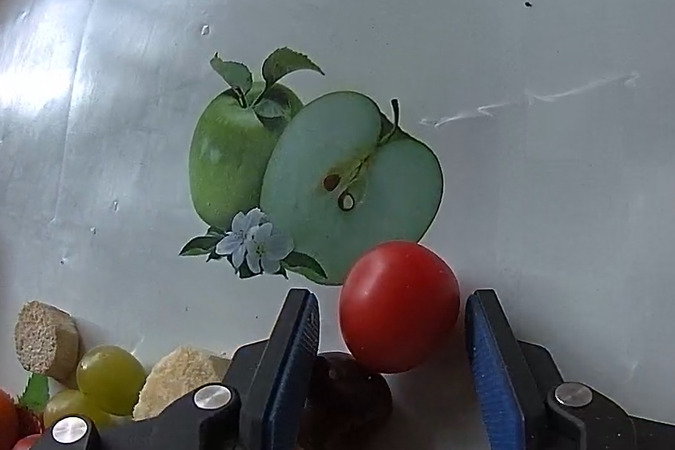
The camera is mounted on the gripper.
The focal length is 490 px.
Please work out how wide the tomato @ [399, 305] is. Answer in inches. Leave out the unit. 1.2
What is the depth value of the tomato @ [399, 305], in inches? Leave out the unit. 4.2
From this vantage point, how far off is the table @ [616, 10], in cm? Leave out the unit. 14.4
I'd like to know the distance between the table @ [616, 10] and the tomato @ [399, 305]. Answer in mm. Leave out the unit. 117
